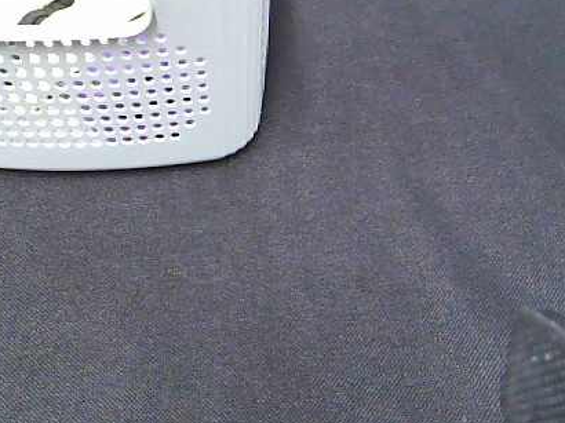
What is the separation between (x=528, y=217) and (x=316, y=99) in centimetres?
16.2

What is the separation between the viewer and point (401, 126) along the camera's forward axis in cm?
47.7

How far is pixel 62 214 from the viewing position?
427 mm

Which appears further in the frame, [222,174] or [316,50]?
[316,50]

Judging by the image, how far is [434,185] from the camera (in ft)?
1.46

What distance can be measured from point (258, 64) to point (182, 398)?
7.68 inches

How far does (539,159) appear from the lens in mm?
460

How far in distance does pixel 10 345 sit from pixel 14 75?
15.0 centimetres

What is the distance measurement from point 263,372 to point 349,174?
148 millimetres

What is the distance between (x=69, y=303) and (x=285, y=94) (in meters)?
0.21

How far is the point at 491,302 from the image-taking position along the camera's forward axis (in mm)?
396

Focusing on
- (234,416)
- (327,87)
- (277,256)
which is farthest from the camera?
(327,87)

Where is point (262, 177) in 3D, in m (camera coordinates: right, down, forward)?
(-0.013, -0.023, 0.447)

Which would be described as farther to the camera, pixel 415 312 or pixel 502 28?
pixel 502 28

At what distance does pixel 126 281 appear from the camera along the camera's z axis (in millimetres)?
398

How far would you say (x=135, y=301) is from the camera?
39.1 cm

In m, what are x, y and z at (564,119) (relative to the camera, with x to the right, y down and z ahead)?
(0.192, -0.064, 0.482)

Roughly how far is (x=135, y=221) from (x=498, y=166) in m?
0.24

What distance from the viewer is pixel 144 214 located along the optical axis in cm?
42.8

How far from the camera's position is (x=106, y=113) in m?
0.40

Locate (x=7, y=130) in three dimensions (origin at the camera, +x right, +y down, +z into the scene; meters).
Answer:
(-0.169, -0.050, 0.407)

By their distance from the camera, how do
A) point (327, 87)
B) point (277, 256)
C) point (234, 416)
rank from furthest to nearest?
1. point (327, 87)
2. point (277, 256)
3. point (234, 416)

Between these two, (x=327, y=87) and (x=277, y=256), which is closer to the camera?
(x=277, y=256)
